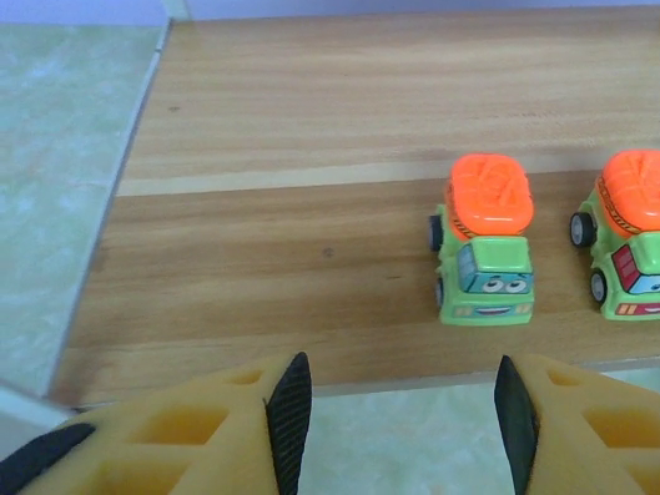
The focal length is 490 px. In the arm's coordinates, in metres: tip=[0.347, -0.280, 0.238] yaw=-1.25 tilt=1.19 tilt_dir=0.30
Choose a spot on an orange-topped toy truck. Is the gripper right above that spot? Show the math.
Orange-topped toy truck: at (639, 208)
Where the gripper would land: (394, 427)
Gap right in the image ≈ 0.073 m
Gap up in the image ≈ 0.055 m
Image right, in the arm's axes = (cos(yaw), sin(yaw)) = (cos(-1.25), sin(-1.25)) = (0.315, -0.949)
Image up, in the arm's axes = (-sin(yaw), cos(yaw)) = (0.949, 0.315)
Move = gap right * image right + gap up * image up = 0.073 * (0.315, -0.949) + 0.055 * (0.949, 0.315) = (0.075, -0.052) m
Goal = tip + move = (0.347, -0.280) + (0.075, -0.052) = (0.422, -0.332) m
Length of the move = sqrt(0.075^2 + (-0.052)^2) = 0.091 m
Lined up (within 0.02 m)? 0.091 >= 0.02, so no
